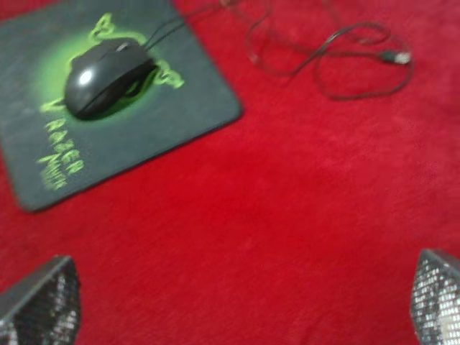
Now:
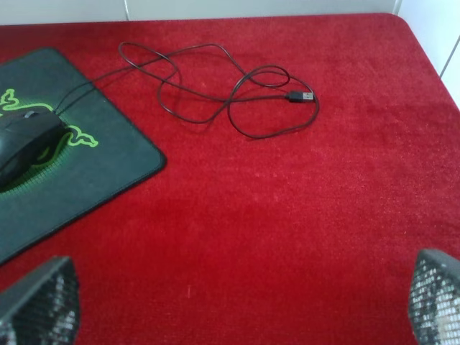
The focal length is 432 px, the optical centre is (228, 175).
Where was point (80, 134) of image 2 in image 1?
[166, 72]
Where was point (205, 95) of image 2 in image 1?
[292, 44]
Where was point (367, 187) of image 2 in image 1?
[446, 169]
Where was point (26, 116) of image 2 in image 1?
[118, 49]
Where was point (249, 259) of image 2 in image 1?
[309, 223]
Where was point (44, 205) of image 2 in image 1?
[128, 139]
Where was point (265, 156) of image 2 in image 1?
[344, 119]
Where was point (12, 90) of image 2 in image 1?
[109, 16]
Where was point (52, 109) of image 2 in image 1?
[142, 42]
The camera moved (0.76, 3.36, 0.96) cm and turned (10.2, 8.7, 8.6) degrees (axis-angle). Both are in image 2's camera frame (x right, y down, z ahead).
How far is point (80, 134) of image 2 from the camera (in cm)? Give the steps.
Match in image 1: (166, 72)
Lens distortion: small
Without the rotation = (166, 72) rotated by (-10.2, -8.7, -8.6) degrees = (90, 164)
Parallax in y = 164 − 134 = 30 px
Pixels from centre = 164 − 175 = -11 px
Depth = (focal length × move down − pixels from centre × move ahead) / parallax = (432 × 3.36 − (-11) × 0.96) / 30 = (1451.52 − (-10.56)) / 30 = 1462.08 / 30 = 48.7 cm
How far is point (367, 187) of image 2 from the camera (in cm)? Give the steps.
Match in image 1: (446, 169)
Lens distortion: small
Without the rotation = (446, 169) rotated by (-10.2, -8.7, -8.6) degrees = (373, 218)
Parallax in y = 218 − 187 = 31 px
Pixels from centre = 218 − 175 = 43 px
Depth = (focal length × move down − pixels from centre × move ahead) / parallax = (432 × 3.36 − 43 × 0.96) / 31 = (1451.52 − 41.28) / 31 = 1410.24 / 31 = 45.5 cm
